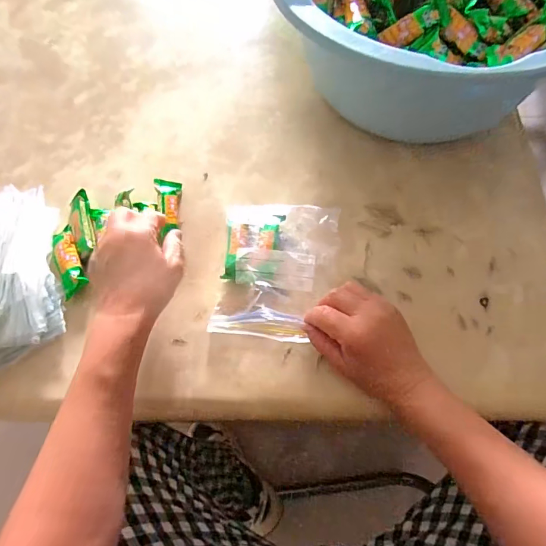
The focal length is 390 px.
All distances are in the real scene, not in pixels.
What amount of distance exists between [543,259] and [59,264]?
53.3 centimetres

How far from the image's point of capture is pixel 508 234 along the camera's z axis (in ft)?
1.454

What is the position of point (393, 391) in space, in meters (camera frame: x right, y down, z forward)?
(0.106, 0.104, 0.345)

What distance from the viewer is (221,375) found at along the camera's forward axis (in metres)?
0.395

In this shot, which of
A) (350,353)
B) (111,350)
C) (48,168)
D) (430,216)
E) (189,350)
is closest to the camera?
(111,350)

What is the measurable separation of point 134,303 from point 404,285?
28.0 cm

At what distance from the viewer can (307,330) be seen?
385 mm

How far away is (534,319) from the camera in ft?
1.340

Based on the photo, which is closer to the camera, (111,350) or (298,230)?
(111,350)

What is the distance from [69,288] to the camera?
42.5 centimetres

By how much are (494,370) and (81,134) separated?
1.899 feet

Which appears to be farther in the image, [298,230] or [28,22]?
[28,22]

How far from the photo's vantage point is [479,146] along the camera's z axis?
19.13 inches

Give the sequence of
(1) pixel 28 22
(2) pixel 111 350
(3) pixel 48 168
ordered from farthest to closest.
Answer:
1. (1) pixel 28 22
2. (3) pixel 48 168
3. (2) pixel 111 350

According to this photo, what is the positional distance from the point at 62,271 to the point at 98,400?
189 millimetres

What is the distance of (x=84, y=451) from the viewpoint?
0.288m

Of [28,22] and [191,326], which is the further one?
[28,22]

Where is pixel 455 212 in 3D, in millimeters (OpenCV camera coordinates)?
(212, -71, 455)

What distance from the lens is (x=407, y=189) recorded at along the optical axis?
473mm

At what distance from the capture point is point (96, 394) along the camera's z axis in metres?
0.297

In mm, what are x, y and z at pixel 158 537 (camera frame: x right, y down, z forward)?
(-112, 259, 382)

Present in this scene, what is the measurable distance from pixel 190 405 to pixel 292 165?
30.7 centimetres

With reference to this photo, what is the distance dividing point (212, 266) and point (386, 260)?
0.197m
